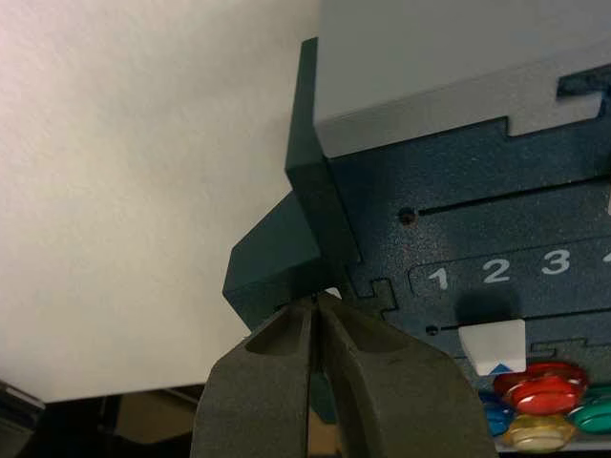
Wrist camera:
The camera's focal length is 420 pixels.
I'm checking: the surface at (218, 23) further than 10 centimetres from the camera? yes
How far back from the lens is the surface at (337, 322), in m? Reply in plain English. Seen from the camera, the surface at (337, 322) lies at a depth of 0.107 metres.
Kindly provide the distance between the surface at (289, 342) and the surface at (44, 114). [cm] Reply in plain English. Going straight from the surface at (289, 342) to the surface at (44, 114) covers 16.7 centimetres.
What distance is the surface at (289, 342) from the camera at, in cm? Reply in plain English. The estimated depth of the surface at (289, 342) from the camera is 9.3 centimetres.
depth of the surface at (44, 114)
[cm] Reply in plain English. The surface at (44, 114) is at a depth of 18.4 centimetres.
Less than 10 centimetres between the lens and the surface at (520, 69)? yes
